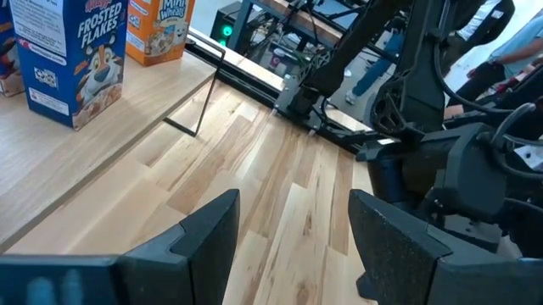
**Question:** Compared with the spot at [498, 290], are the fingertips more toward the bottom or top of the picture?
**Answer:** The fingertips are nearer the top of the picture than the spot at [498, 290].

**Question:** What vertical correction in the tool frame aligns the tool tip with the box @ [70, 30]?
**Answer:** You'd move 2.8 inches up.

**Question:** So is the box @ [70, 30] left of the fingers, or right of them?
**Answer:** From what I can see, left.

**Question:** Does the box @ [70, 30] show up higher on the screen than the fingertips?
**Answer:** Yes.

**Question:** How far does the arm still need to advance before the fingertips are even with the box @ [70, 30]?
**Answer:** 4.3 inches ahead.

